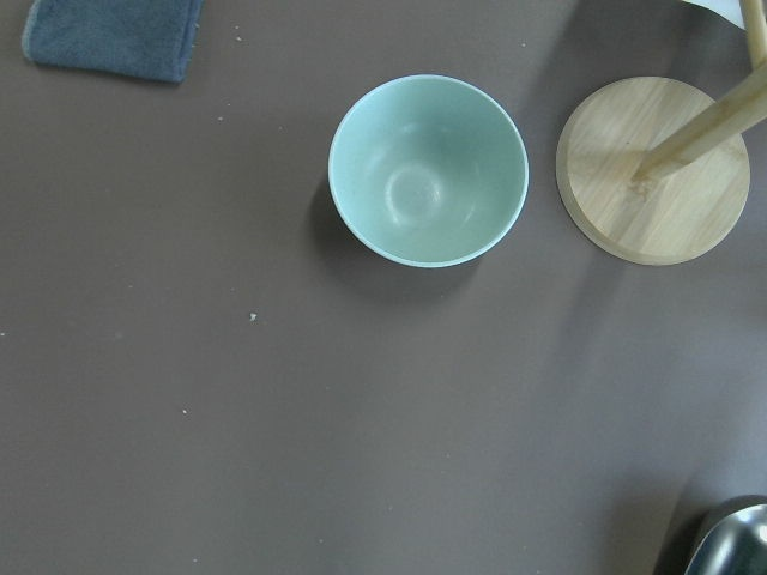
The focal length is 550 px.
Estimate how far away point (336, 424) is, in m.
0.40
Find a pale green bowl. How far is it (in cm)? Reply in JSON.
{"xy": [427, 167], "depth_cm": 41.6}
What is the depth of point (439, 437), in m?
0.40
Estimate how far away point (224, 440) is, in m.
0.40
